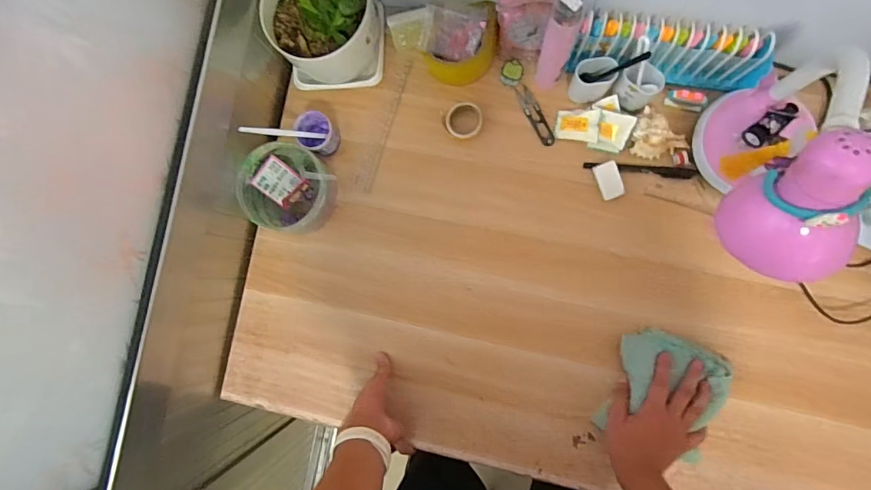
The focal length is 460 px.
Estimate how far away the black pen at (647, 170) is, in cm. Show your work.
Edges: (582, 167), (699, 173)
True size parallel to the image plane ~ 15.5 cm
Size in pixels = sqrt((699 - 582)**2 + (173 - 167)**2) = 117 px
Distance = focal length * true size / size in pixels = 460 * 15.5 / 117 = 60.9 cm
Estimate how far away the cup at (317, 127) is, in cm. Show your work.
Edges: (296, 119), (339, 147)
True size parallel to the image plane ~ 7.2 cm
Size in pixels = sqrt((339 - 296)**2 + (147 - 119)**2) = 51 px
Distance = focal length * true size / size in pixels = 460 * 7.2 / 51 = 64.9 cm
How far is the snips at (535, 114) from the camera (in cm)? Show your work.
Edges: (518, 83), (550, 146)
True size parallel to the image plane ~ 9.7 cm
Size in pixels = sqrt((550 - 518)**2 + (146 - 83)**2) = 71 px
Distance = focal length * true size / size in pixels = 460 * 9.7 / 71 = 62.8 cm
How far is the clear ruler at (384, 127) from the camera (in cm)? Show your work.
Edges: (406, 58), (361, 192)
True size parallel to the image plane ~ 20.3 cm
Size in pixels = sqrt((406 - 361)**2 + (192 - 58)**2) = 141 px
Distance = focal length * true size / size in pixels = 460 * 20.3 / 141 = 66.2 cm
